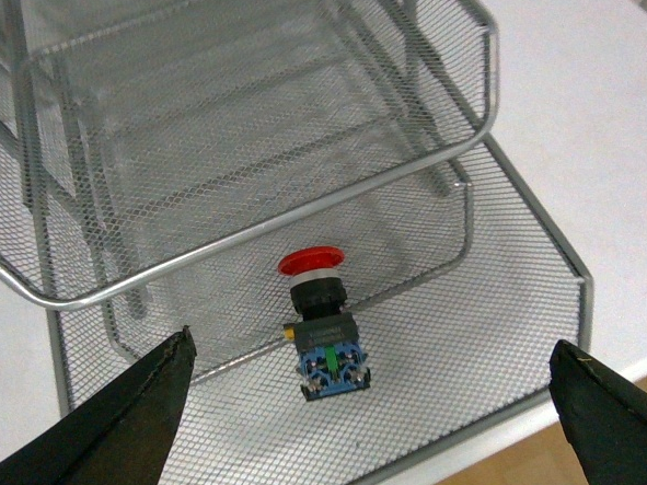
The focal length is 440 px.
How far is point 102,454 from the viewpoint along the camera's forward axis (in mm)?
68

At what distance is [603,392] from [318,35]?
0.368 meters

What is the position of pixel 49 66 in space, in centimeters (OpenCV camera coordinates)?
(-19.3, -12.4, 30.7)

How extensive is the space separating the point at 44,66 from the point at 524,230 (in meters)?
0.333

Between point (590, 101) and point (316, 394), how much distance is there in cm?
36.9

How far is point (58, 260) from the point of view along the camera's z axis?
201 millimetres

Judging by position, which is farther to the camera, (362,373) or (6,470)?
(362,373)

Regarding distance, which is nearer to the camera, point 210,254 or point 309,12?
point 210,254

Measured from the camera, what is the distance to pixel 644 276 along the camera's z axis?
319 mm

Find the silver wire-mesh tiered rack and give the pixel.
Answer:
[481, 106]

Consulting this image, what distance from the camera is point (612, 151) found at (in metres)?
0.369

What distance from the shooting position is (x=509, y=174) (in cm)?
22.1

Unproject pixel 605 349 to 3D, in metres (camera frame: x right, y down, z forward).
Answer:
(0.195, 0.074, 0.298)

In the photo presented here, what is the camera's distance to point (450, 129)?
0.232 m

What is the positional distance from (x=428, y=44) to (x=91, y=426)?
0.256 meters

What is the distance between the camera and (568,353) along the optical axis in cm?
9.3

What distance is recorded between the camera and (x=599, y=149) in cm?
37.1

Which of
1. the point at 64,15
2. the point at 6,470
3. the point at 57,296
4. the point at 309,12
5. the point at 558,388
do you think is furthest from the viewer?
the point at 309,12
